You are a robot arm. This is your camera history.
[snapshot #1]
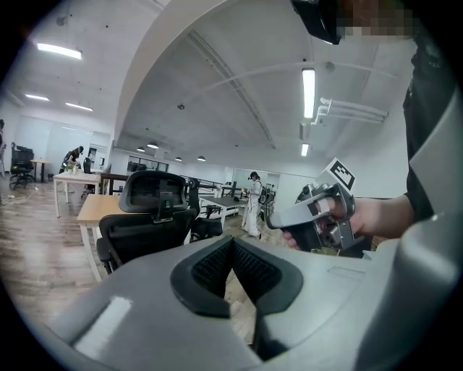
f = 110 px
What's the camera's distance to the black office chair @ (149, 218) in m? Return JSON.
{"answer_m": 0.39}
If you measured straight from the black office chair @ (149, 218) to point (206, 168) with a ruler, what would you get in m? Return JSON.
{"answer_m": 5.86}
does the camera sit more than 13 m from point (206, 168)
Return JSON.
{"answer": false}
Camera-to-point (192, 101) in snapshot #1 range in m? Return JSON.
{"answer_m": 2.84}
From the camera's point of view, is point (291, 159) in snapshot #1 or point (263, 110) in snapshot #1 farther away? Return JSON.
{"answer": "point (291, 159) in snapshot #1"}
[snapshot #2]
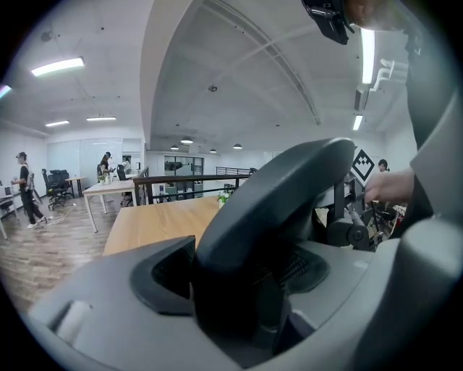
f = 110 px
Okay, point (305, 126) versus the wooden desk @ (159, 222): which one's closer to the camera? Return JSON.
{"answer": "wooden desk @ (159, 222)"}
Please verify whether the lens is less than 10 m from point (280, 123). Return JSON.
{"answer": true}
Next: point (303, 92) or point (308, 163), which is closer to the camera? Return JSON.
{"answer": "point (308, 163)"}
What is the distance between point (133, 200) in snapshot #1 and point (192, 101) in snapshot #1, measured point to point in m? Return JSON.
{"answer_m": 3.70}
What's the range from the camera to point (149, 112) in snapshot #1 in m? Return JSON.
{"answer_m": 3.23}
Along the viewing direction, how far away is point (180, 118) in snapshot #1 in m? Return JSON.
{"answer_m": 3.79}
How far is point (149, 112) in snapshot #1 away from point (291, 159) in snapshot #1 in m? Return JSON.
{"answer_m": 6.71}
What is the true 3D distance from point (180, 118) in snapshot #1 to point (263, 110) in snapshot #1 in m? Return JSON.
{"answer_m": 3.14}
